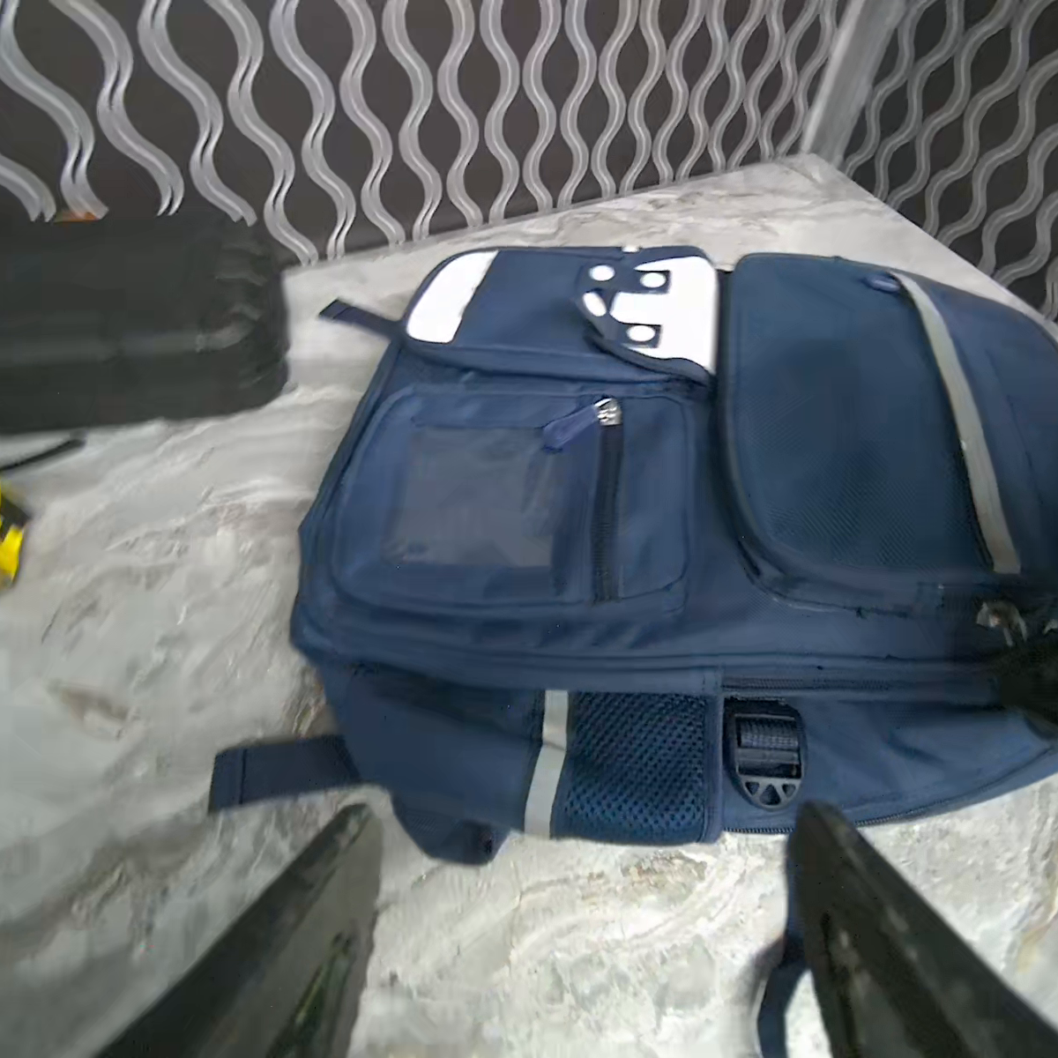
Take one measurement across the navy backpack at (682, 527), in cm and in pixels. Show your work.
Physical size ≈ 32.7 cm
Edge pixels: (681, 247), (684, 842)
Apparent size = √((684 - 681)² + (842 - 247)²) = 595 px
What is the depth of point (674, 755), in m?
0.237
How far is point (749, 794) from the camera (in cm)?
23.4
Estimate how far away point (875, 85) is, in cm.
71.3
